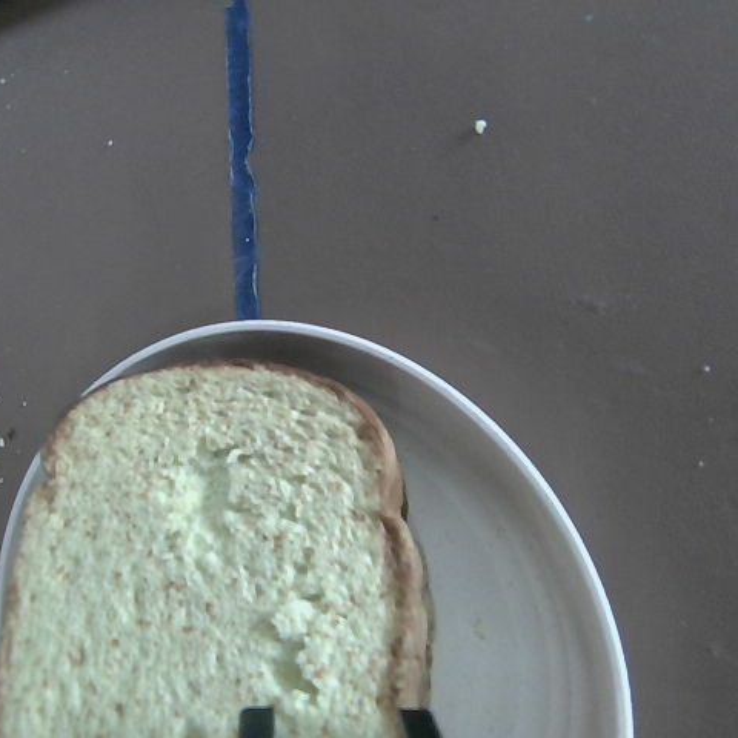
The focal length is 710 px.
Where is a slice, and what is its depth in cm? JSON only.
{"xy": [217, 561], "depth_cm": 18.5}
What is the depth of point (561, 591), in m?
0.191
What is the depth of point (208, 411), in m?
0.195
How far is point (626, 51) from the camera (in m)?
0.195
